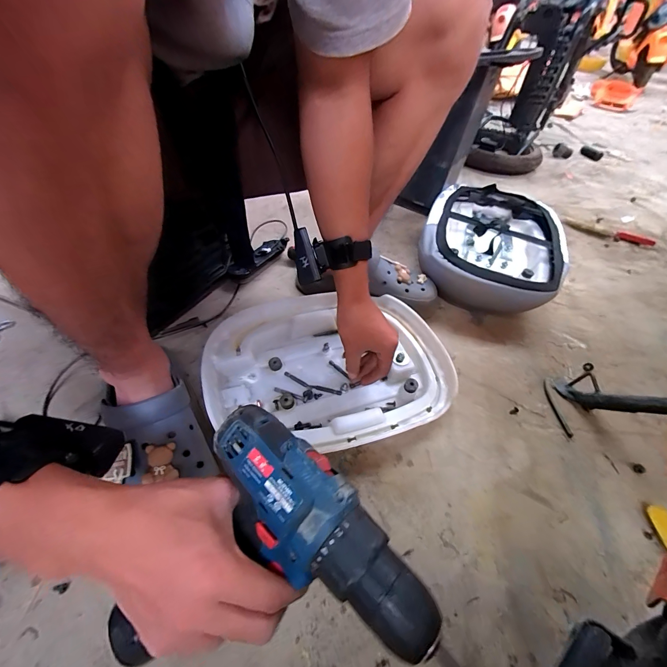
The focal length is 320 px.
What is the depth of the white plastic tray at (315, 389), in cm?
50.4
